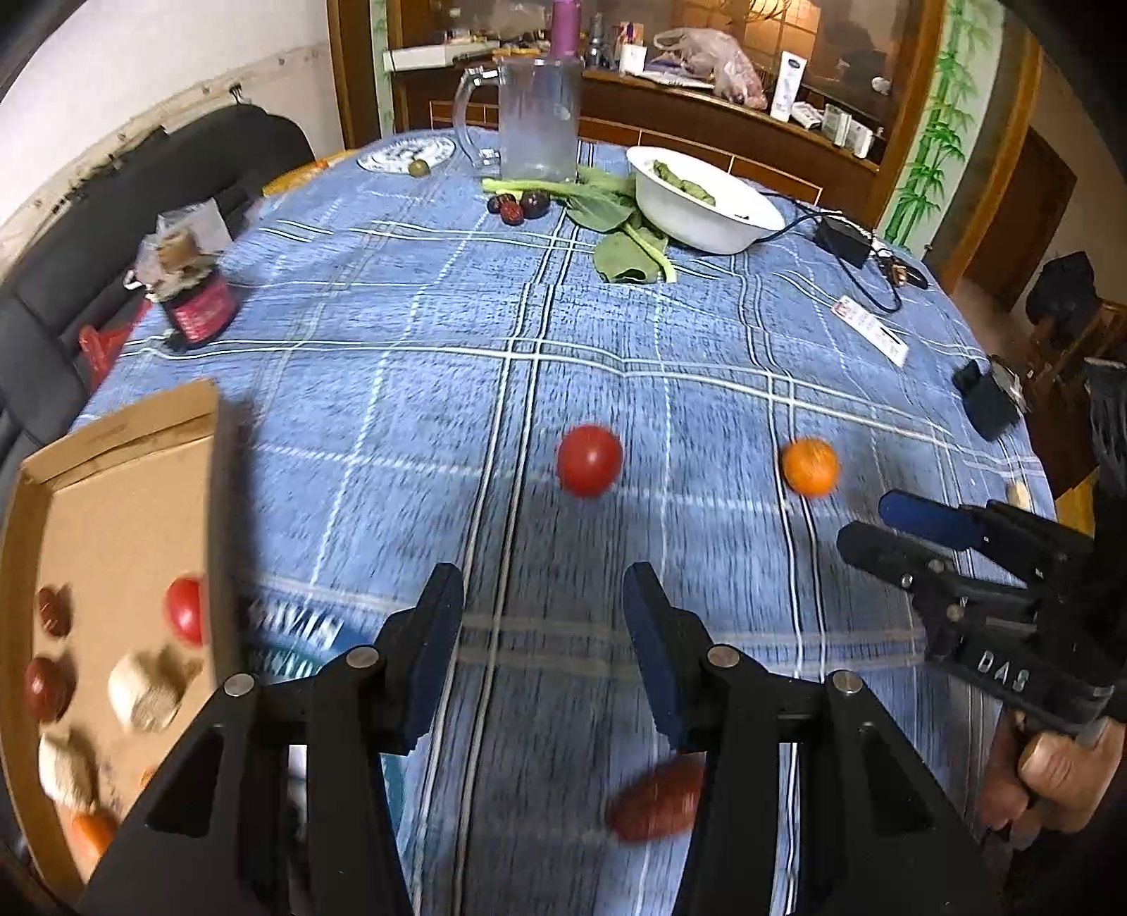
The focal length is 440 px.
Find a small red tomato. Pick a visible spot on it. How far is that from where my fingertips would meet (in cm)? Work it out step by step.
Where the fingertips would meet: pixel (541, 575), depth ≈ 13.1 cm
Small red tomato: pixel (589, 462), depth ≈ 18.4 cm
Ahead = object depth - fingertip depth = 18.4 - 13.1 = 5.3 cm
Right of the fingertips ≈ 2.0 cm
Down from the fingertips ≈ -3.5 cm
Distance = √(ahead² + right² + down²) = √(5.3² + 2.0² + (-3.5)²) = 6.7 cm
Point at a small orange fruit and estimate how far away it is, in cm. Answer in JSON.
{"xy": [811, 468], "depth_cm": 19.1}
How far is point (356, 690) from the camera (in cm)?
6.5
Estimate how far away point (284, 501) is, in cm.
18.8
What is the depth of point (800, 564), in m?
0.184
